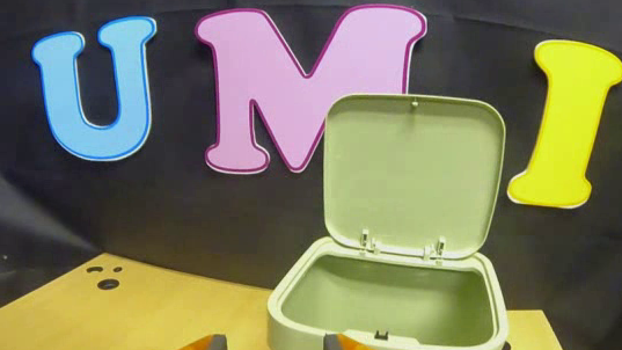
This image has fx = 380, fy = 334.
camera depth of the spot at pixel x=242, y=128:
0.590 meters
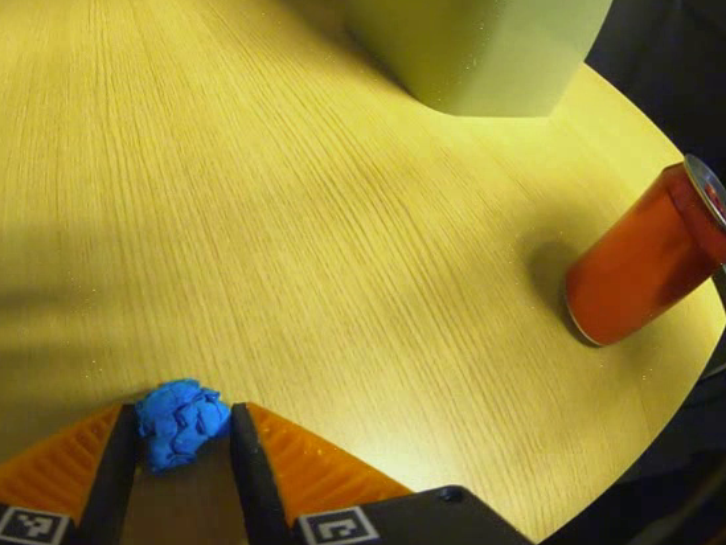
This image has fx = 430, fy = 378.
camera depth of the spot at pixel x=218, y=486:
0.131 meters
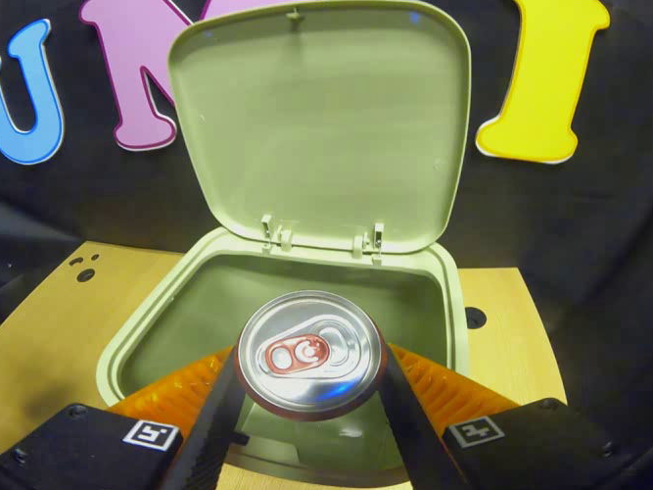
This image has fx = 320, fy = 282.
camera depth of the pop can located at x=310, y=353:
0.118 meters
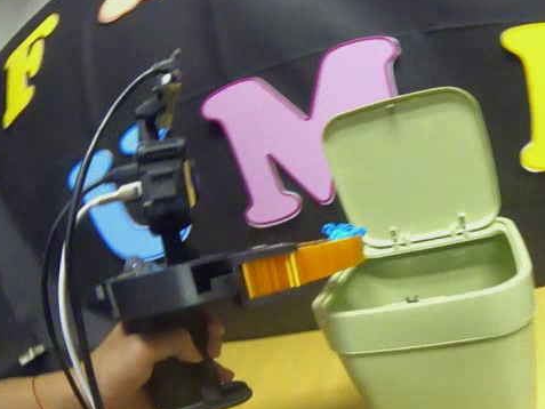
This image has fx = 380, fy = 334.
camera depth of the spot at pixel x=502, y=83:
0.462 meters
